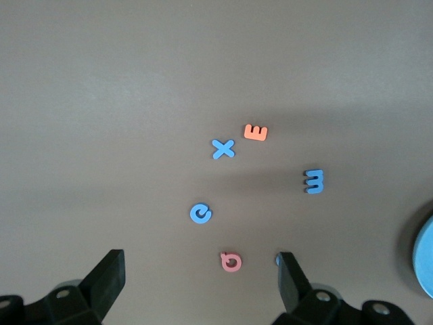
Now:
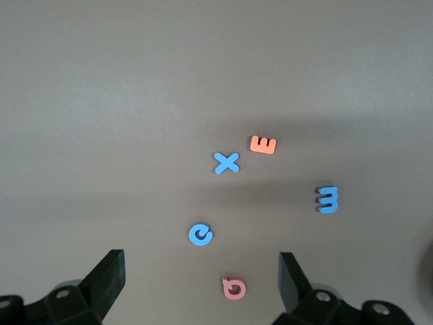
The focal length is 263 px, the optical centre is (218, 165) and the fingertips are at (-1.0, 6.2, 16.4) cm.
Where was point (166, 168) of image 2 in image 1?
[168, 154]
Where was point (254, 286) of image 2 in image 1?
[249, 259]
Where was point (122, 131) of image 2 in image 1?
[129, 121]
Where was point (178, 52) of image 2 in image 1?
[179, 49]
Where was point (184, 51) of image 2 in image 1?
[184, 48]
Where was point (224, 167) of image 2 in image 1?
[221, 152]
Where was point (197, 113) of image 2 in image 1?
[197, 104]
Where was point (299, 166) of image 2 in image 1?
[288, 151]
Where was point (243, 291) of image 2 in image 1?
[239, 264]
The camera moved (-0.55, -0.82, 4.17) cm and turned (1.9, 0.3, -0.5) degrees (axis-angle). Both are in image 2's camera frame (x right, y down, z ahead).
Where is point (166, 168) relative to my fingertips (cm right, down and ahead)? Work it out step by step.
In image 1: (168, 154)
Lens distortion: small
Without the rotation = (168, 154) rotated by (-1.9, -0.3, 0.5) degrees = (167, 162)
Disparity in y = 162 - 168 = -6 px, too small to triangulate
Depth ~ 35.7 cm
Right of the camera = (x - centre x) * depth / focal length = (166 - 218) * 35.7 / 263 = -7.1 cm
Down from the camera = (y - centre y) * depth / focal length = (168 - 165) * 35.7 / 263 = 0.4 cm
From the fingertips = (right, down, depth) - fingertips = (-7.1, 0.4, 35.7) - (-1.0, 6.2, 16.4) = (-6.1, -5.8, 19.3) cm
Between the fingers? no
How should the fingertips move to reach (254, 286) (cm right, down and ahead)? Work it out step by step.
In image 1: (249, 259)
Lens distortion: small
Without the rotation = (249, 259) rotated by (-1.9, -0.3, 0.5) degrees = (247, 269)
Disparity in y = 269 - 286 = -17 px
Pixels from centre = 269 - 165 = 104 px
Depth = (focal length * move down - pixels from centre * move ahead) / disparity = (263 * (-0.82) - 104 * 4.17) / (-17) = (-215.66 - 433.68) / (-17) = -649.34 / (-17) = 38.2 cm
Right of the camera = (x - centre x) * depth / focal length = (254 - 218) * 38.2 / 263 = 5.2 cm
Down from the camera = (y - centre y) * depth / focal length = (286 - 165) * 38.2 / 263 = 17.6 cm
From the fingertips = (right, down, depth) - fingertips = (5.2, 17.6, 38.2) - (-1.0, 6.2, 16.4) = (6.2, 11.4, 21.8) cm
Between the fingers? no
